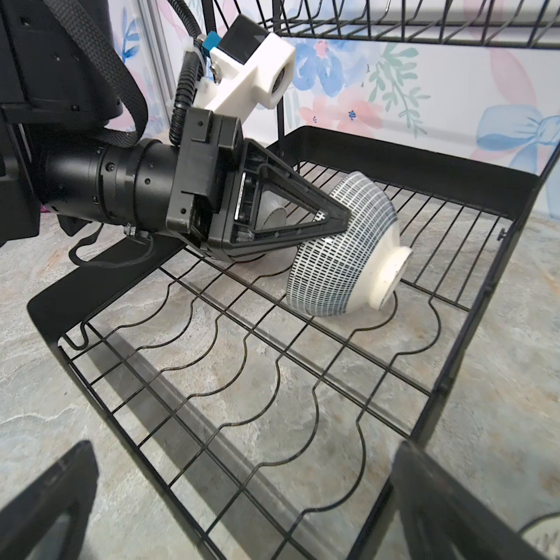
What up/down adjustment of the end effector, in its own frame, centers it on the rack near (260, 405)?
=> The gripper should go 4.4 in down.
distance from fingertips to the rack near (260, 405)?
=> 6.6 in in a straight line.
